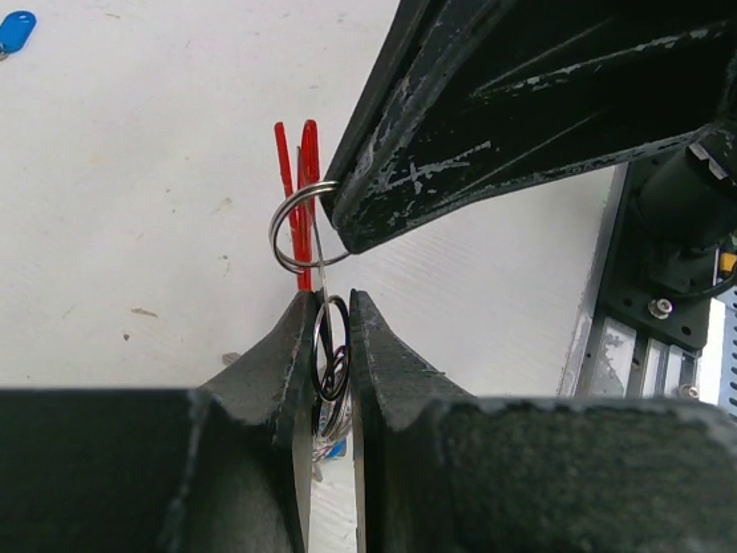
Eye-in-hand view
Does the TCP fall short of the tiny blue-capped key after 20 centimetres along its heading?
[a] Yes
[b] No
[a]

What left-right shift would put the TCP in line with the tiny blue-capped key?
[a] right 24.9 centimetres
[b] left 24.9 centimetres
[b]

